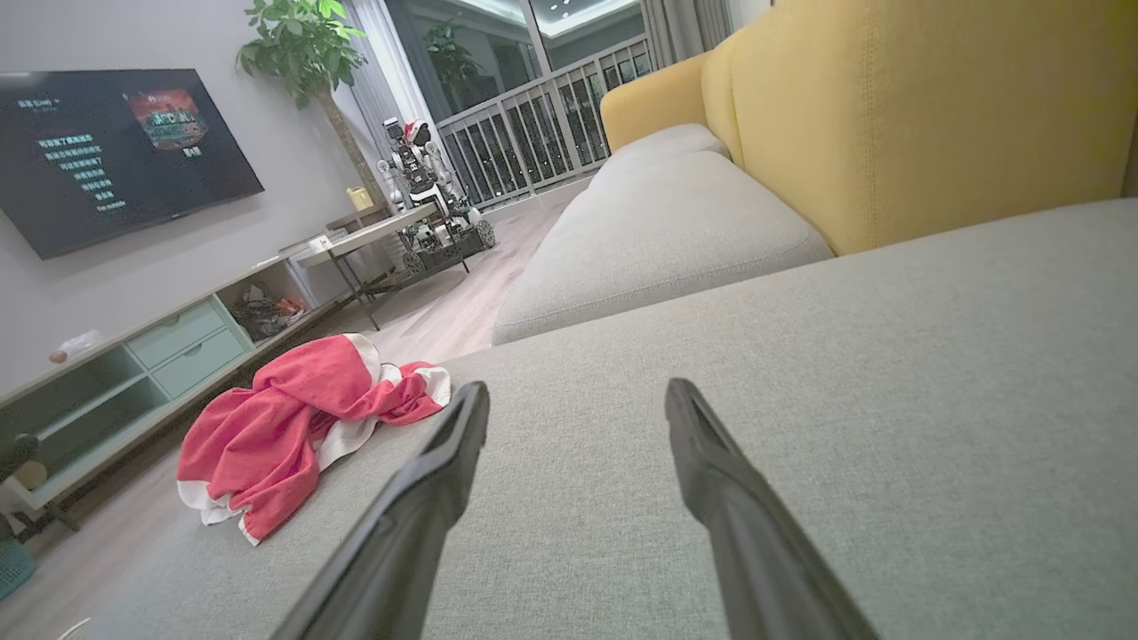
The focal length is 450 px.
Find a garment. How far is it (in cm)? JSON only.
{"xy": [274, 429], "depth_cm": 40.8}
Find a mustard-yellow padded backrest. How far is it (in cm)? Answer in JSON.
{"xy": [934, 112], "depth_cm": 46.9}
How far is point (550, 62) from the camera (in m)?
3.479
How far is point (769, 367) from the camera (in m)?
0.318
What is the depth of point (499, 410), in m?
0.397
